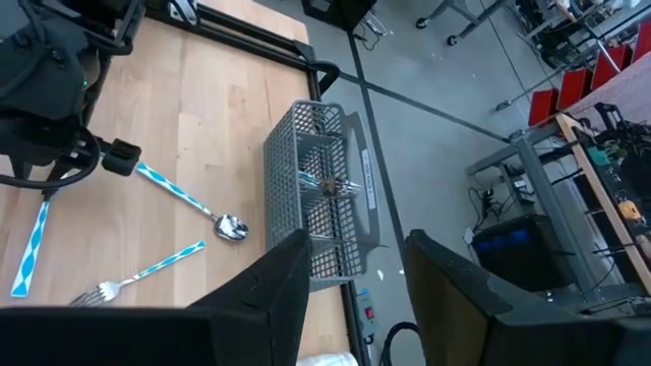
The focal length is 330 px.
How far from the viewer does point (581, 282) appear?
200.8 cm

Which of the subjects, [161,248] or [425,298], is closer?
[425,298]

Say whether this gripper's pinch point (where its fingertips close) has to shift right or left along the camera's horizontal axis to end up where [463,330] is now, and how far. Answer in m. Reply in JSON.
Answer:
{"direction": "right", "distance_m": 0.018}

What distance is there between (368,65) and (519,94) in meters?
2.939

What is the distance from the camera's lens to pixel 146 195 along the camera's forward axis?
0.502m

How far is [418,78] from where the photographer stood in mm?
3101

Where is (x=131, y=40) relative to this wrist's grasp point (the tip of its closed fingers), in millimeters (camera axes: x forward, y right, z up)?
(230, -214, 170)

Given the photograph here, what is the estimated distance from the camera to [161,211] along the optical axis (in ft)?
1.656

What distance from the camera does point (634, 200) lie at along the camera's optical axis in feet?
6.907

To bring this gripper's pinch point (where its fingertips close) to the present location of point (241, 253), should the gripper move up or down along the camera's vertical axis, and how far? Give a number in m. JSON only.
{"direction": "down", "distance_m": 0.096}

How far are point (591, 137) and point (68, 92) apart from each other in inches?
115.05

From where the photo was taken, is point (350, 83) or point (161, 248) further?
point (350, 83)

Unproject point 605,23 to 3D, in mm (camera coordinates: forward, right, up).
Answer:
(3604, 3091, 1789)

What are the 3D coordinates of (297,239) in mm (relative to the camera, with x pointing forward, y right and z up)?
(94, -8, -16)

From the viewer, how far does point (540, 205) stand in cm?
233.3

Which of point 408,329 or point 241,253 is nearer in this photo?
point 241,253

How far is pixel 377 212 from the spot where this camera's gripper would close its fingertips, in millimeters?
380

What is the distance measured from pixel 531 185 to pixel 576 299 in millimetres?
808

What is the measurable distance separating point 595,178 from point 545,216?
1.196ft

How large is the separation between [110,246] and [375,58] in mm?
2752

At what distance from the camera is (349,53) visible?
2644mm

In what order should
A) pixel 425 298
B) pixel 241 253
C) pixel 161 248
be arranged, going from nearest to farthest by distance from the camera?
1. pixel 425 298
2. pixel 161 248
3. pixel 241 253

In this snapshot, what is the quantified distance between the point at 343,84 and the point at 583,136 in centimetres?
169.8

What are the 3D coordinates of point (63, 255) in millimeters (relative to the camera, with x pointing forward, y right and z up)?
(414, -336, -90)

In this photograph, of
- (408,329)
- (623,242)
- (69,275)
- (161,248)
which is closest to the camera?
(69,275)

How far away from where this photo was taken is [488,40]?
4.839 metres

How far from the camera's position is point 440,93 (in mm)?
3225
